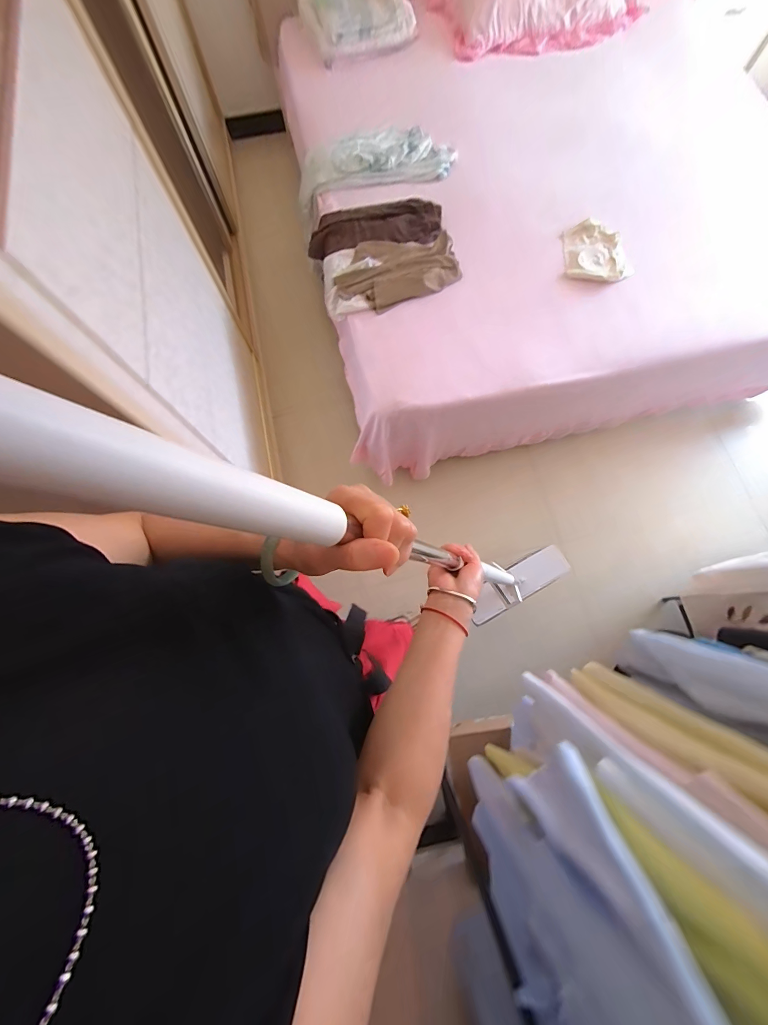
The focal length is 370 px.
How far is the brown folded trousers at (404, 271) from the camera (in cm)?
119.1
